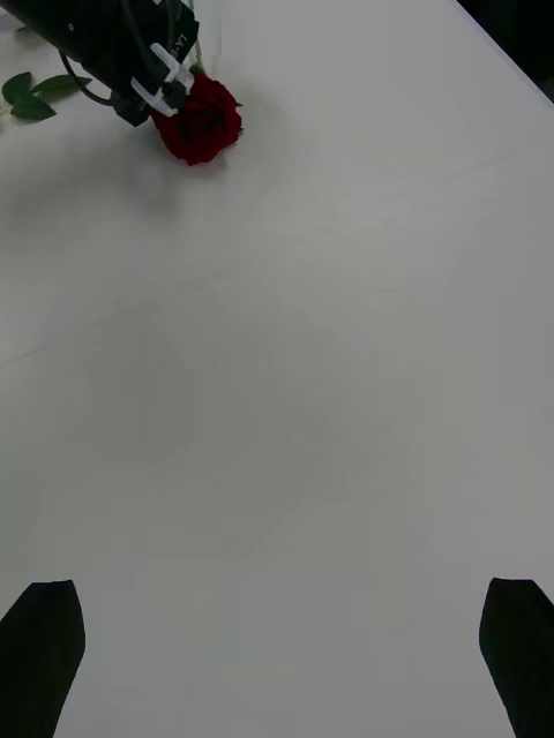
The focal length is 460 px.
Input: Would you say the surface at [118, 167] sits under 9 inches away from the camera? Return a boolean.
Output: false
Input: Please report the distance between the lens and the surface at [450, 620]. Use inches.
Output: 12.3
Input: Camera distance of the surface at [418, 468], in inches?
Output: 13.8
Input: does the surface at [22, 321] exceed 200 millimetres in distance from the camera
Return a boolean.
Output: true
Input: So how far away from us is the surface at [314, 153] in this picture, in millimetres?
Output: 472
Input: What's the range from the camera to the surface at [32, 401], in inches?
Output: 16.3
